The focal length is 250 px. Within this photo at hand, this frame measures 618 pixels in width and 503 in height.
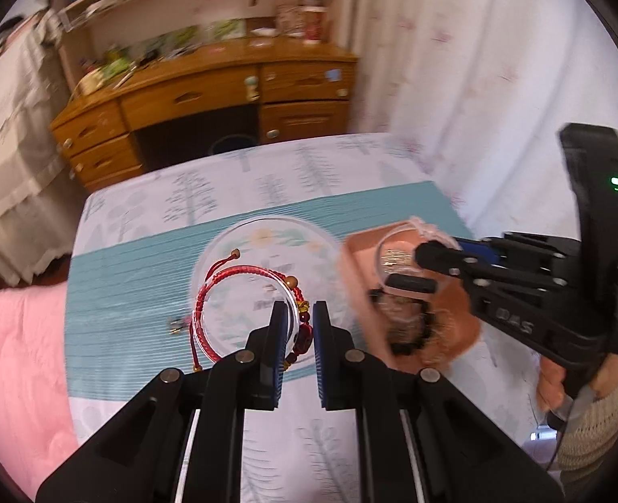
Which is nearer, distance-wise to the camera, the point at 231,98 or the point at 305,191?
the point at 305,191

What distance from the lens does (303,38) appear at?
0.745 m

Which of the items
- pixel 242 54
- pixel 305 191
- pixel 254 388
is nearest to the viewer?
pixel 254 388

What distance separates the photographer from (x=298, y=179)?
1.266 feet

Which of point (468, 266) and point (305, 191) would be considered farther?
point (305, 191)

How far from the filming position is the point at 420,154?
651 millimetres

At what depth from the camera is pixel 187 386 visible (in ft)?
0.221

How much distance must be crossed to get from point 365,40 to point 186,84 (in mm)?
626

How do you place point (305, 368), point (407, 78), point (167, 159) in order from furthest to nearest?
point (167, 159)
point (407, 78)
point (305, 368)

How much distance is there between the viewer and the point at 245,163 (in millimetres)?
400

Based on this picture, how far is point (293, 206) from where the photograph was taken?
0.355 m

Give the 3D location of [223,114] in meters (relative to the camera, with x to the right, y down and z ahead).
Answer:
(-0.294, -0.474, 0.726)

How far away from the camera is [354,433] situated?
0.678 ft

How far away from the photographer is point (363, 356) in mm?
80

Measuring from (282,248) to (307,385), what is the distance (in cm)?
17.1

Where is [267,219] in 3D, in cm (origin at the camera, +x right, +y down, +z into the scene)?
(-5.8, -4.4, 33.9)

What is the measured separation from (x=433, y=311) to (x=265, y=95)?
2.637ft

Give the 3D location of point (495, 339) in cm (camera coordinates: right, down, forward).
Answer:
(26.8, 12.9, 26.2)

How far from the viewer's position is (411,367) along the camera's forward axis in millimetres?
244

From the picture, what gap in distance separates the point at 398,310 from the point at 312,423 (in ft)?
0.531

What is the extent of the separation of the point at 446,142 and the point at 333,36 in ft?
2.432

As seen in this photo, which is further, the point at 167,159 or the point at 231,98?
the point at 167,159

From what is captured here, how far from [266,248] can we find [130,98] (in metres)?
0.757
